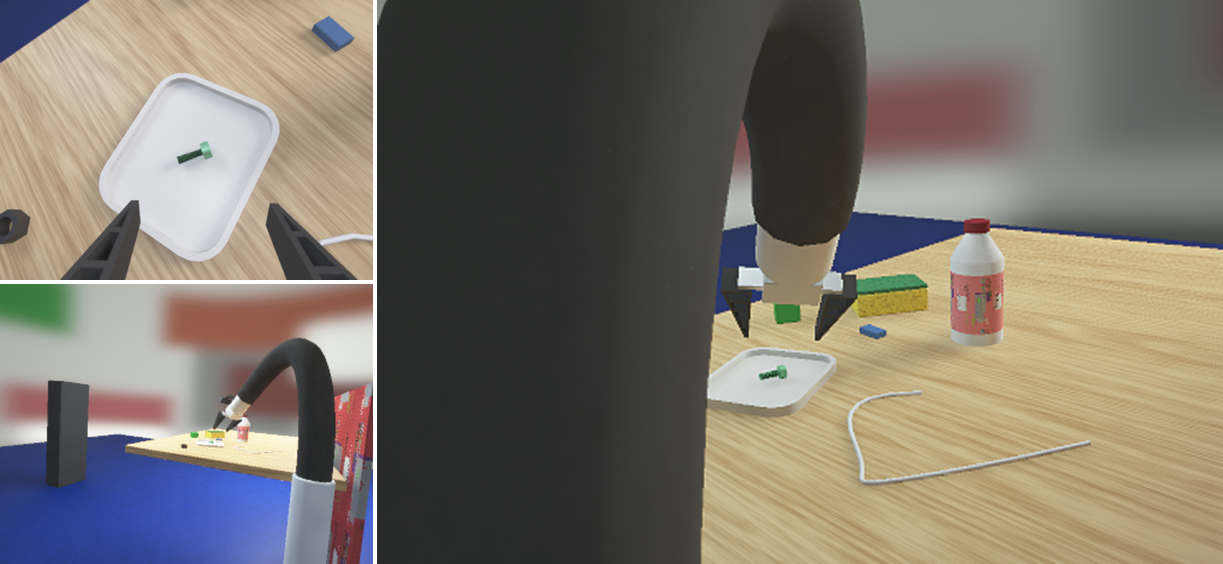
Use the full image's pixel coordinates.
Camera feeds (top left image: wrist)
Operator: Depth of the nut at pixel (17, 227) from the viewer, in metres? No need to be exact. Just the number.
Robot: 0.19
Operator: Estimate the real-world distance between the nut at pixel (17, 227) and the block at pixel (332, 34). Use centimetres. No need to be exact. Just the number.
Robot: 34
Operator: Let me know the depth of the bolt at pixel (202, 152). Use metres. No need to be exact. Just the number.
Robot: 0.19
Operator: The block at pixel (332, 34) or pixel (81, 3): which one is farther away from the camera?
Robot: pixel (81, 3)
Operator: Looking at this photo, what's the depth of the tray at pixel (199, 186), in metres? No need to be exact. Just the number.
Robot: 0.19
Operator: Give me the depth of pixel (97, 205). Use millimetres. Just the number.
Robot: 201
